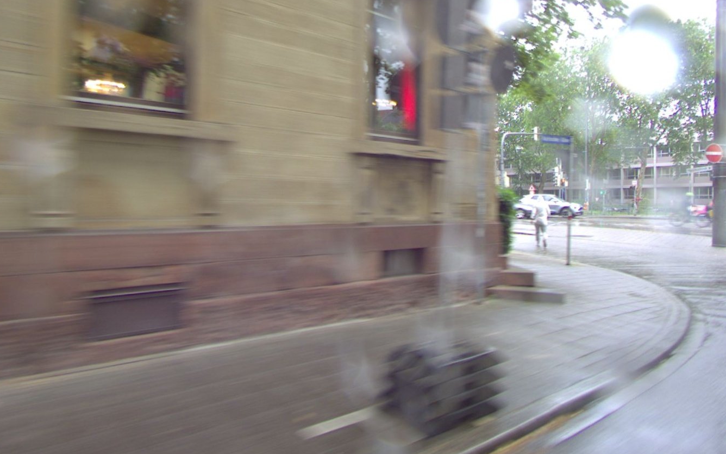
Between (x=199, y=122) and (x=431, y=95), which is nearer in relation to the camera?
(x=199, y=122)

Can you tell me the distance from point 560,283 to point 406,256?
13.2ft

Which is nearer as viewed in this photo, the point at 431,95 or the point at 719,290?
the point at 431,95

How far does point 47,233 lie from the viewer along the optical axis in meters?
3.83

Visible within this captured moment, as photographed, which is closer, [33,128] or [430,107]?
[33,128]

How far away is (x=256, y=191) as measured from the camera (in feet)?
16.5

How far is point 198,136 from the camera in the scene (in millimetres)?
4558

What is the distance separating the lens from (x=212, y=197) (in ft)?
15.4

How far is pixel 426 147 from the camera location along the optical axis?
21.1 ft

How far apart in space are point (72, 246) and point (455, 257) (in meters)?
4.44

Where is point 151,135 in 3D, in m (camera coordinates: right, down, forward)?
(-1.76, -0.73, 4.36)

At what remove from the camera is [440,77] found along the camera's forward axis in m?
6.66

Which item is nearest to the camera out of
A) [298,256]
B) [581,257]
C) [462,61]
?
[462,61]

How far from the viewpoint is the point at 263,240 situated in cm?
501

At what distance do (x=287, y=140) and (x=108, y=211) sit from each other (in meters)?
1.80

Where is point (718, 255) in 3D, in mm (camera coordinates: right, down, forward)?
(9315, 712, 14630)

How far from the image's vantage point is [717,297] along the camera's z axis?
8.87 metres

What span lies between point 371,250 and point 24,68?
9.74m

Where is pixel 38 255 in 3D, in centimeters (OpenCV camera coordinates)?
(-232, 20, 379)

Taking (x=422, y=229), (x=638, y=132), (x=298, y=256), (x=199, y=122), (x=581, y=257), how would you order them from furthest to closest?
(x=638, y=132) > (x=581, y=257) > (x=422, y=229) > (x=298, y=256) > (x=199, y=122)

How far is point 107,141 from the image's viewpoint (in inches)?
163

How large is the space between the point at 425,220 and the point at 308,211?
1.72 metres

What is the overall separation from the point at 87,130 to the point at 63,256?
926 mm
